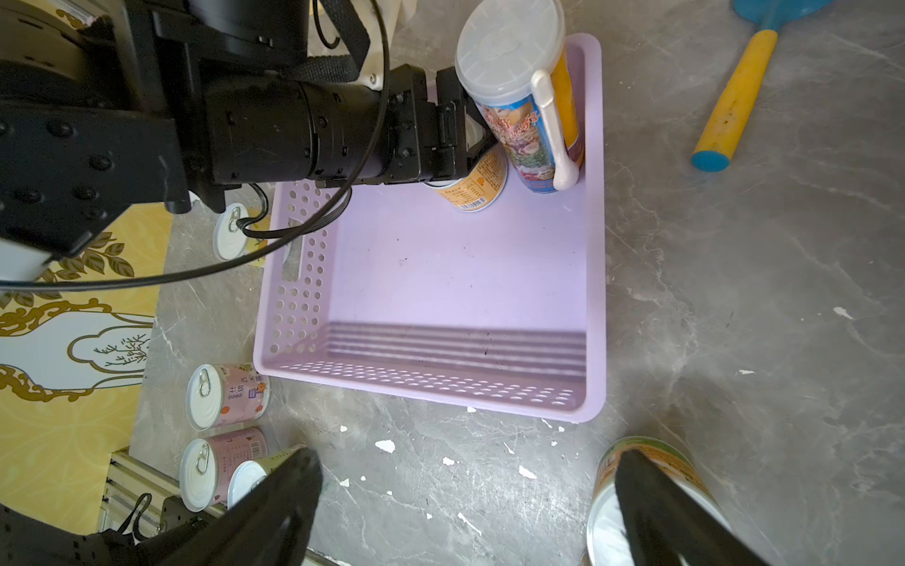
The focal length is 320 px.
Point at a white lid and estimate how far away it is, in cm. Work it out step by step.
Position in the image: (514, 32)
Endpoints: (456, 53), (561, 53)
Apparent size = 561 - 456 = 105 px
Actual size ≈ 6.7 cm
Depth = focal length * actual size / apparent size = 320 * 6.7 / 105 = 20.4 cm
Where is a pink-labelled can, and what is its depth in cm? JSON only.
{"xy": [227, 394], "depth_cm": 39.0}
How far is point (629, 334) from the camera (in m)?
0.267
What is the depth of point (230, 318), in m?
0.499
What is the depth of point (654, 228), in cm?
27.2
